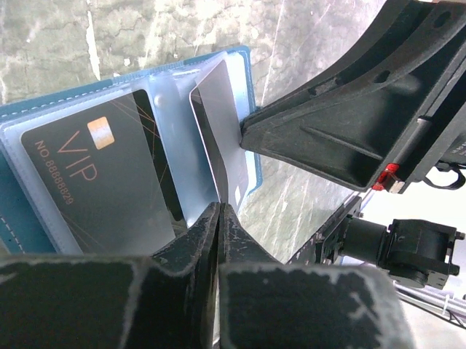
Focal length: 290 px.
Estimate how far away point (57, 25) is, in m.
0.101
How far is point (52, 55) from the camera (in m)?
0.101
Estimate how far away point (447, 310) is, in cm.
64.0
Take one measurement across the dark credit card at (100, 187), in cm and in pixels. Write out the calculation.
True size ≈ 5.1 cm
Edges: (56, 204), (166, 163)
Size in the image = √((166 − 56)² + (204 − 163)²) = 117 px
